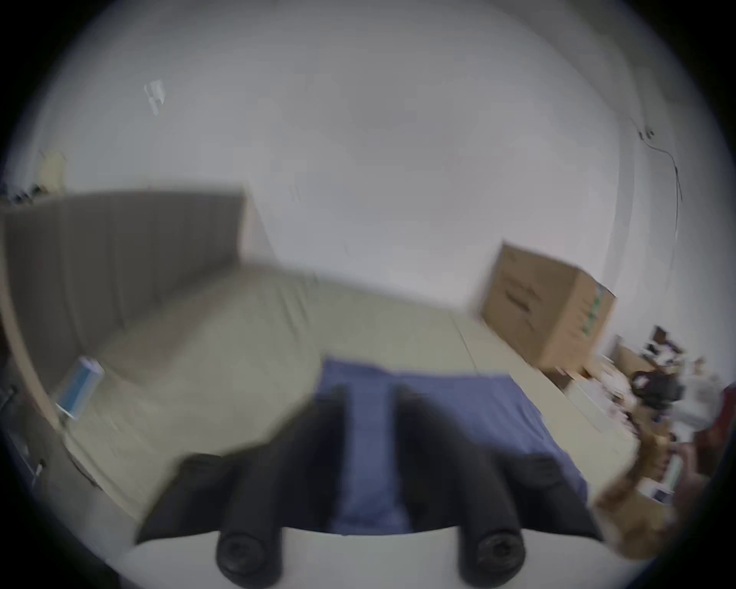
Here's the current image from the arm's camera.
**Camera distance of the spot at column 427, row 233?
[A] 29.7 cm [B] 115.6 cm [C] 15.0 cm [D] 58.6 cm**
[B]

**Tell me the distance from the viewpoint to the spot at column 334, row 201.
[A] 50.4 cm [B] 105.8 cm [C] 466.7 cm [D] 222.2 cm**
[B]

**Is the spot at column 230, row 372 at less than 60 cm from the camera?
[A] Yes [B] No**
[A]

